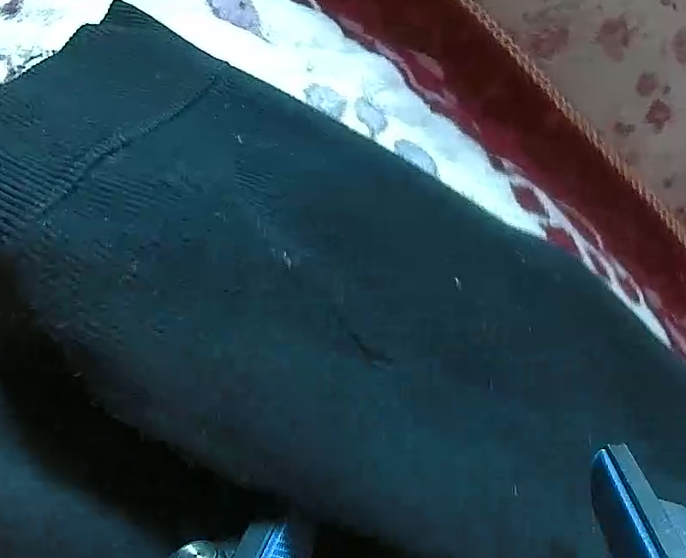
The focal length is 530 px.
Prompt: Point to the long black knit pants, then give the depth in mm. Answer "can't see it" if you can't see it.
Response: (263, 318), 111 mm

